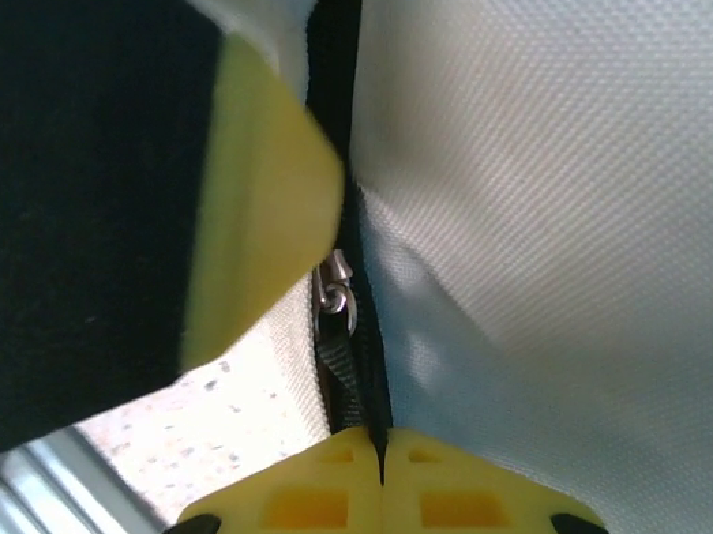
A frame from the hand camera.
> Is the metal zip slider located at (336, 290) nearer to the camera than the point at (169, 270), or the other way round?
The nearer one is the point at (169, 270).
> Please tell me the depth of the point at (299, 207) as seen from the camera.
About 6.4cm from the camera.
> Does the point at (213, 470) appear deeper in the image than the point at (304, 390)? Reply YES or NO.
YES.
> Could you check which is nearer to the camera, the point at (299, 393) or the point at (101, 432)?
The point at (299, 393).
